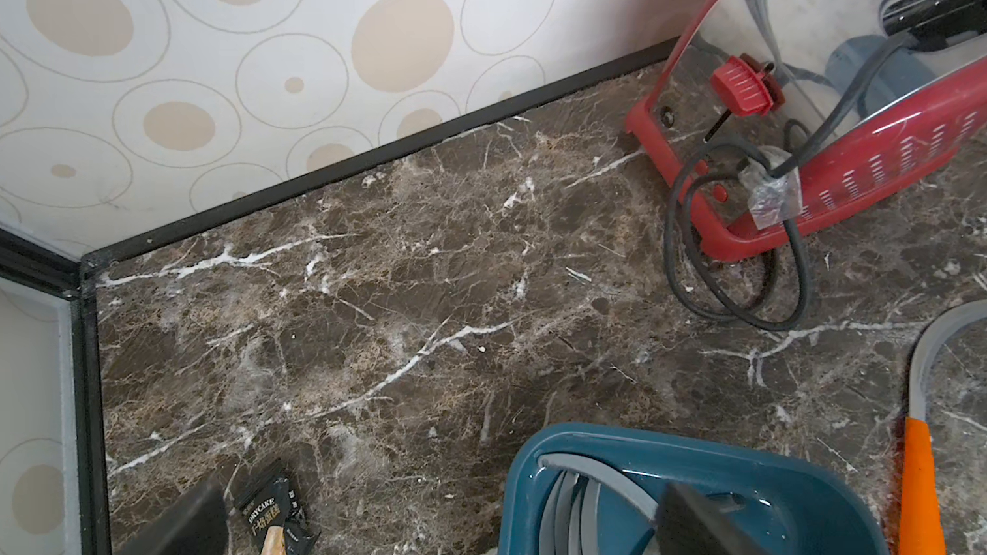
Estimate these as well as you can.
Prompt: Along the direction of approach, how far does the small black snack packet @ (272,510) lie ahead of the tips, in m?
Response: 0.170 metres

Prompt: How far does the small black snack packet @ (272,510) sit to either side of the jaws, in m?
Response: Left 0.139 metres

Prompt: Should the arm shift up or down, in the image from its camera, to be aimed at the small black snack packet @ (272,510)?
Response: Down

